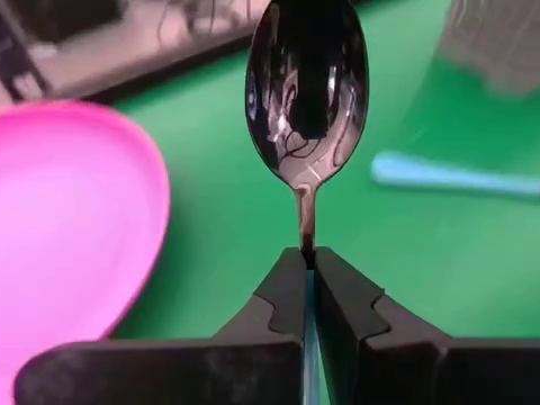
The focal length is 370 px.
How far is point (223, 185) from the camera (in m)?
0.235
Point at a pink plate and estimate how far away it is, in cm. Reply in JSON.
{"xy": [24, 225], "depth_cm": 21.1}
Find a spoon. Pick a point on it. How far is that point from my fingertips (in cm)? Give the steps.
Where the fingertips would meet: at (307, 269), depth ≈ 11.0 cm
Spoon: at (308, 90), depth ≈ 9.9 cm
Ahead = object depth - fingertip depth = 9.9 - 11.0 = -1.1 cm
Right of the fingertips ≈ -0.1 cm
Down from the fingertips ≈ -5.0 cm
Straight-line distance = √(ahead² + right² + down²) = √((-1.1)² + (-0.1)² + (-5.0)²) = 5.1 cm
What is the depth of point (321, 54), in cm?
9.7
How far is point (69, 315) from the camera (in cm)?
17.4
